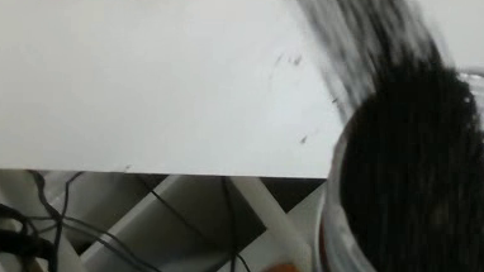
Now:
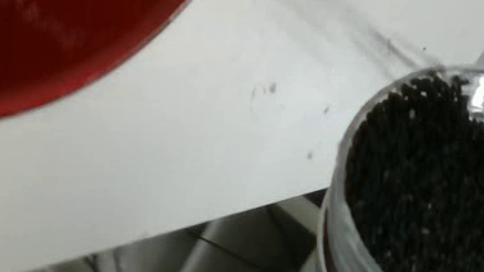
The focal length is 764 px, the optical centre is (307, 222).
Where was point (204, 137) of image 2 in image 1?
[218, 88]
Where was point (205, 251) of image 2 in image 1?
[153, 205]
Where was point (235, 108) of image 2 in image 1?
[257, 68]
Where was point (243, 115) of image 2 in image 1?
[262, 79]
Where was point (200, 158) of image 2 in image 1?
[207, 109]
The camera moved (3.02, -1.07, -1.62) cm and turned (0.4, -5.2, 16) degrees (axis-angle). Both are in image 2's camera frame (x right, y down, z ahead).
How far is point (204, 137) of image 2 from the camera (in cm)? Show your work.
In image 1: (218, 88)
Lens distortion: small
With the camera's turn undone = (218, 88) rotated by (-0.4, 5.2, -16) degrees = (255, 114)
Parallax in x = 255 - 204 = 51 px
Pixels from centre = 255 - 307 = -52 px
Depth = (focal length · move right - pixels from centre · move ahead) / parallax = (764 · 3.02 - (-52) · (-1.62)) / 51 = (2307.28 - 84.24) / 51 = 2223.04 / 51 = 43.6 cm
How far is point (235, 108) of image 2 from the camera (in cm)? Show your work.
In image 1: (257, 68)
Lens distortion: small
With the camera's turn undone = (257, 68) rotated by (-0.4, 5.2, -16) degrees = (286, 84)
Parallax in x = 286 - 235 = 51 px
Pixels from centre = 286 - 307 = -21 px
Depth = (focal length · move right - pixels from centre · move ahead) / parallax = (764 · 3.02 - (-21) · (-1.62)) / 51 = (2307.28 - 34.02) / 51 = 2273.26 / 51 = 44.6 cm
